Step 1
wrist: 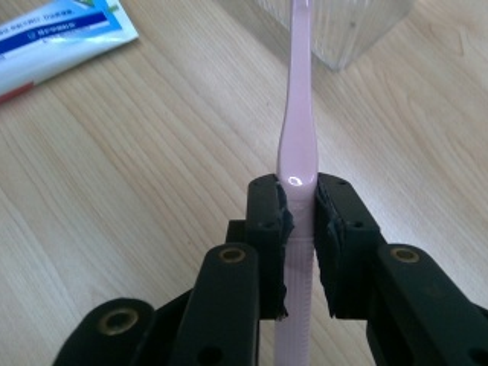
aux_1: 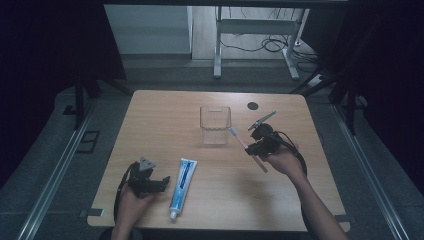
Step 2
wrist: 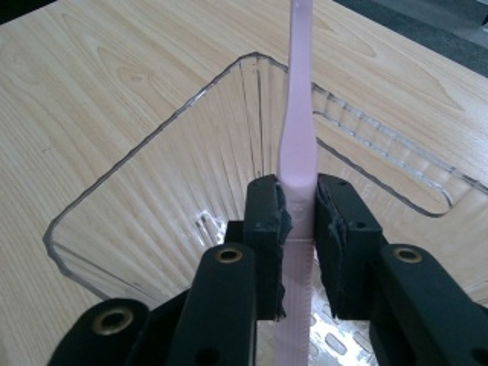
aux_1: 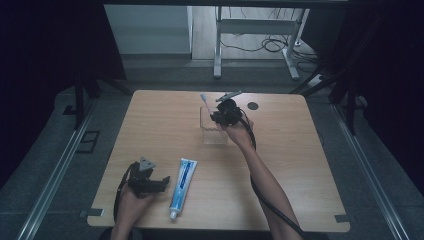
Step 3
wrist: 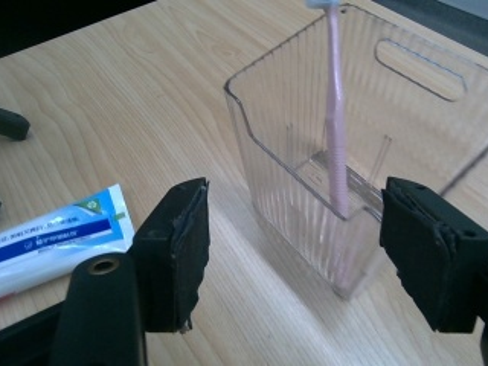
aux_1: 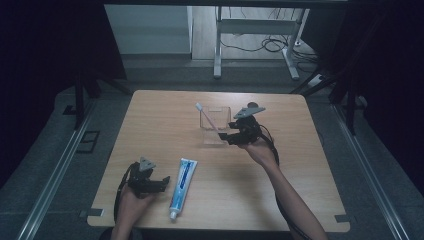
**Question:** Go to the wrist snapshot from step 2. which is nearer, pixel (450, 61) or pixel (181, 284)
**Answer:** Pixel (181, 284).

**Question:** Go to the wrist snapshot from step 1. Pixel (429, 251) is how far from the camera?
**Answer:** About 19.1 centimetres.

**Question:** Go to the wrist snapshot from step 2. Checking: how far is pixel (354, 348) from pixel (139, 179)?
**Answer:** About 16.8 centimetres.

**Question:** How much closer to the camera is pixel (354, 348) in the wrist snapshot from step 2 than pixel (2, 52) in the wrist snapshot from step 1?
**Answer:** 5.7 centimetres.

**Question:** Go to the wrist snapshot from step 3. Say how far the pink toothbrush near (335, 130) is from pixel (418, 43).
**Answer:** About 5.8 centimetres.

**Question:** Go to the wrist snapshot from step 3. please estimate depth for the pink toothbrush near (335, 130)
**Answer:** About 18.0 centimetres.

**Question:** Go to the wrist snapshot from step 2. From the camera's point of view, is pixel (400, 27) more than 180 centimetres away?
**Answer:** No.

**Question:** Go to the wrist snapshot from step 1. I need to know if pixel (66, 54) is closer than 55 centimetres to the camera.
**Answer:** Yes.

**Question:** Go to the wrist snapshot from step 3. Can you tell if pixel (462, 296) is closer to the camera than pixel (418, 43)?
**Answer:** Yes.

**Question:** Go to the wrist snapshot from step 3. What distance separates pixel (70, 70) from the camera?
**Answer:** About 37.0 centimetres.

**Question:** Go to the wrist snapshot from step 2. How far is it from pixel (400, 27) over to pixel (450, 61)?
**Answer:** About 115.7 centimetres.

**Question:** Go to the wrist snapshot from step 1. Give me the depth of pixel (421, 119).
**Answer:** About 20.7 centimetres.

